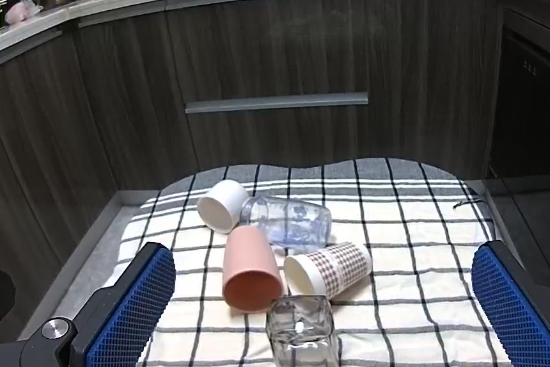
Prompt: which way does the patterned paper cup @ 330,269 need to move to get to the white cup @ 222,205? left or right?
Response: left

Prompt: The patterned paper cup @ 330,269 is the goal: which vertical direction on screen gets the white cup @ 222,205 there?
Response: down

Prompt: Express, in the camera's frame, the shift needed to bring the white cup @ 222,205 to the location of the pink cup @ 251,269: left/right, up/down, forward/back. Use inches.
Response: 2.6 right, then 1.9 down, then 5.4 back

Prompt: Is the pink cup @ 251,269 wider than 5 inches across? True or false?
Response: false

